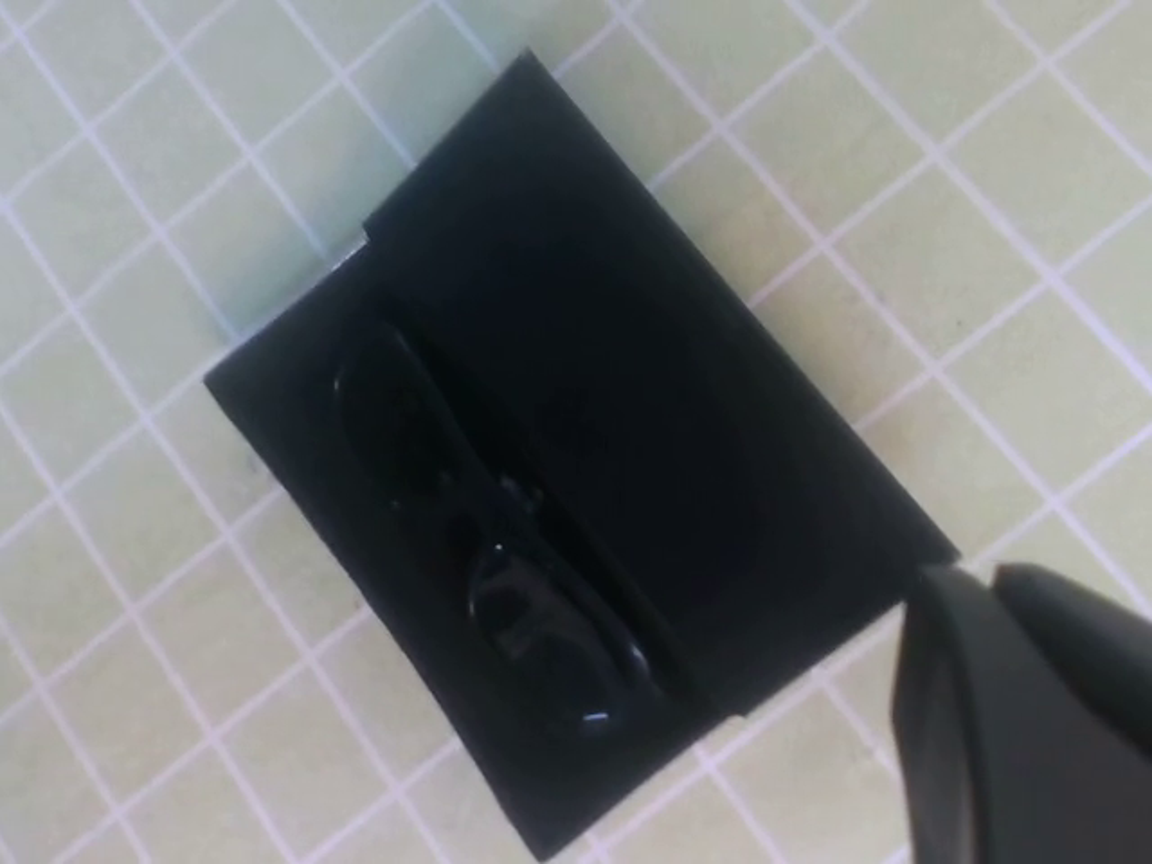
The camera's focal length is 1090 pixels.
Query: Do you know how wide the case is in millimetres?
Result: 167
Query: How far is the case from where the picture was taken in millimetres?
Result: 280
